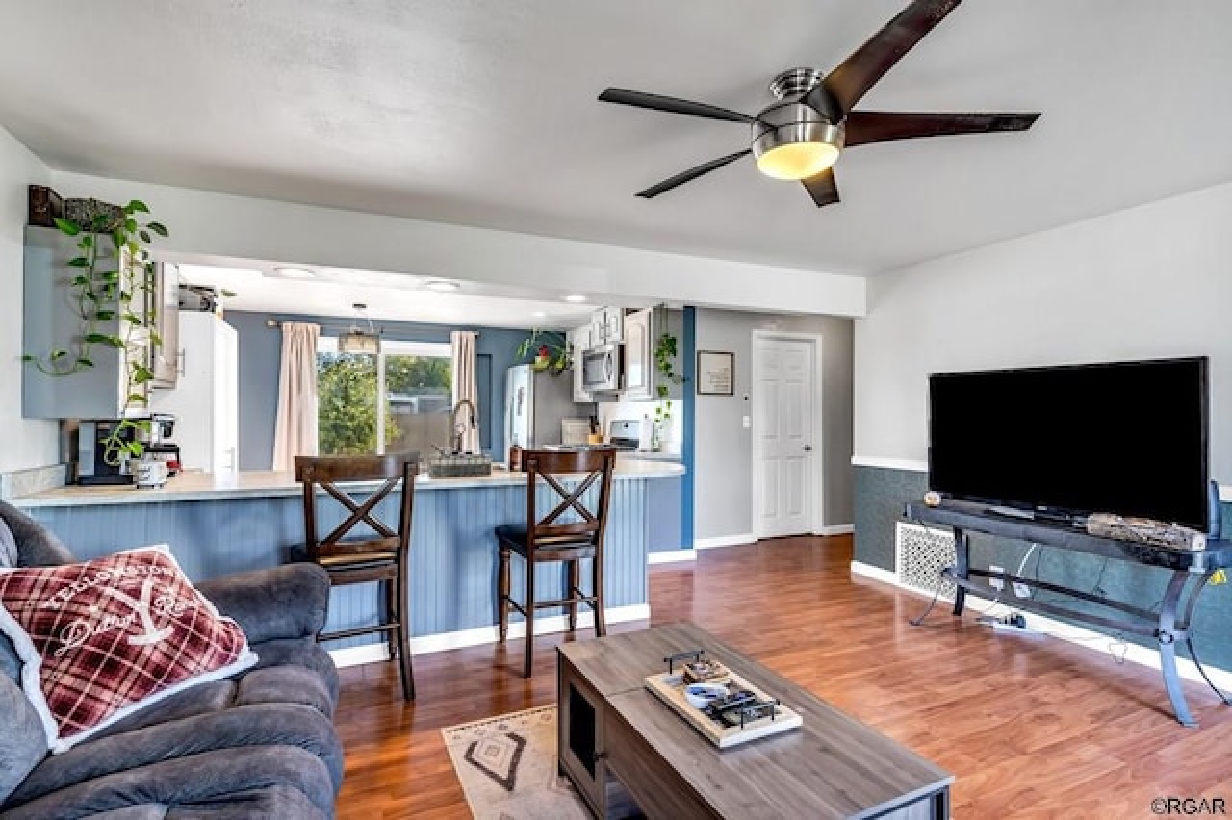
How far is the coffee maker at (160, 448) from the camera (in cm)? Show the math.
Edge pixels: (170, 414), (170, 477)
True span ≈ 33.9 cm
Span in pixels = 477 - 414 = 63 px
Focal length ≈ 620 px
Depth = focal length · true span / span in pixels = 620 · 33.9 / 63 = 333.6 cm
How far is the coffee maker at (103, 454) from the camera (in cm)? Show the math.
Edge pixels: (104, 420), (104, 485)
True span ≈ 28.9 cm
Span in pixels = 485 - 420 = 65 px
Depth = focal length · true span / span in pixels = 620 · 28.9 / 65 = 275.7 cm
